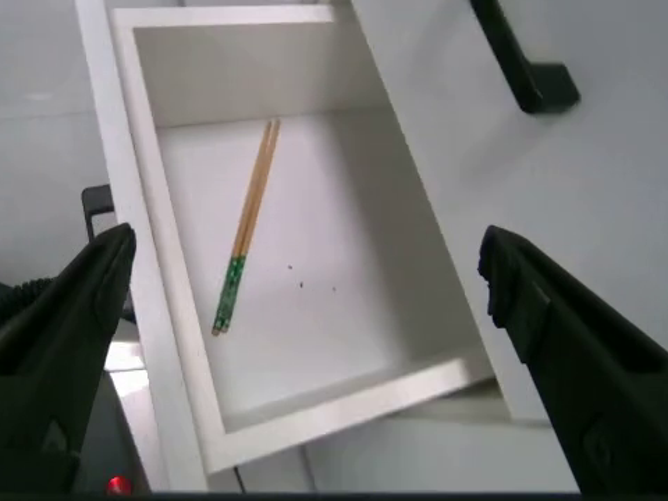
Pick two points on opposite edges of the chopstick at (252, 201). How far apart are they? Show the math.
Actual span ≈ 21.9 cm
Edges: (220, 332), (273, 120)
Apparent span = sqrt((273 - 220)^2 + (332 - 120)^2) = 219 px
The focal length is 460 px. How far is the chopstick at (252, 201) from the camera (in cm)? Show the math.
Depth = focal length * actual span / apparent span = 460 * 21.9 / 219 = 46.0 cm
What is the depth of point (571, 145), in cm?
19.1
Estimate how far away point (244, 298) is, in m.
0.422
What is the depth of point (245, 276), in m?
0.427
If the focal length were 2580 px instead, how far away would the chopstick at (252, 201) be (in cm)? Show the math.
Depth = focal length * actual span / apparent span = 2580 * 21.9 / 219 = 258.0 cm
